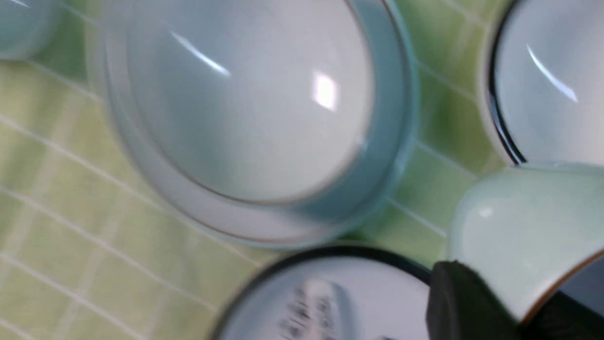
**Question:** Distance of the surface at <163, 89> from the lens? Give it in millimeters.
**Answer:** 265 mm

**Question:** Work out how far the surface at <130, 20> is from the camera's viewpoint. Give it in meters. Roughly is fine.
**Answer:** 0.26 m

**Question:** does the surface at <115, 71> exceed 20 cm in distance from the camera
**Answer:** Yes

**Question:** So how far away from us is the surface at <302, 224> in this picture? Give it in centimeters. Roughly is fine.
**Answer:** 27 cm

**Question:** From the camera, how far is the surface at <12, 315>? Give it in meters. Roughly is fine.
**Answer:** 0.29 m

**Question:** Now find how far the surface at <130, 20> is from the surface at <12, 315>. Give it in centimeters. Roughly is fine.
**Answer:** 20 cm

